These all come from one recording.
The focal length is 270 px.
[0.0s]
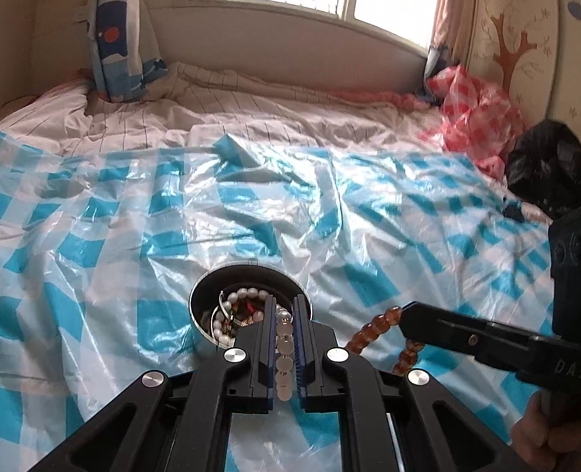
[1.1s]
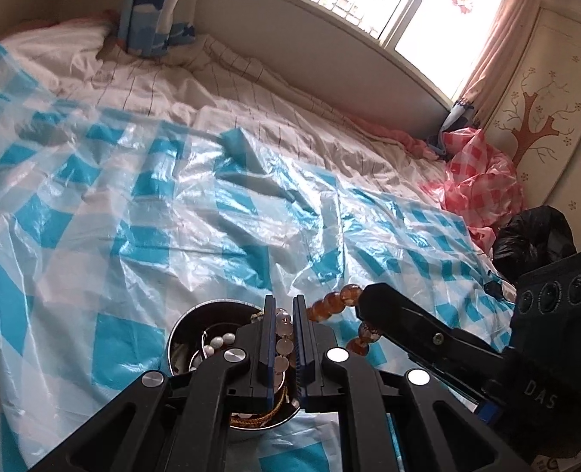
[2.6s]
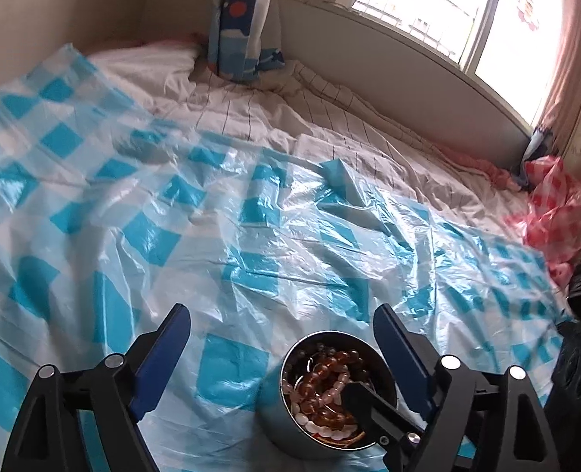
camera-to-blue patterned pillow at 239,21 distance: 600mm
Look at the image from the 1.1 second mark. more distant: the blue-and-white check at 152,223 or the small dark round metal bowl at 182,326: the blue-and-white check
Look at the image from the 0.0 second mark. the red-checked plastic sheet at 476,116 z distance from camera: 848mm
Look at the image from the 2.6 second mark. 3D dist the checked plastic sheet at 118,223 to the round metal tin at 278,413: 214mm
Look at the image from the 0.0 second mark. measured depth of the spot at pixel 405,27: 1056mm
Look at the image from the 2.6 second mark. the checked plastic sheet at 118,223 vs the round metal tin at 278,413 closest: the round metal tin
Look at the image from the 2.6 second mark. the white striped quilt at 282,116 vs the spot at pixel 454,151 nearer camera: the white striped quilt at 282,116
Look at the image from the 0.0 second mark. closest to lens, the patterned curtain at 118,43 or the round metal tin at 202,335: the round metal tin
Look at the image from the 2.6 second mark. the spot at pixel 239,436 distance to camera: 144mm
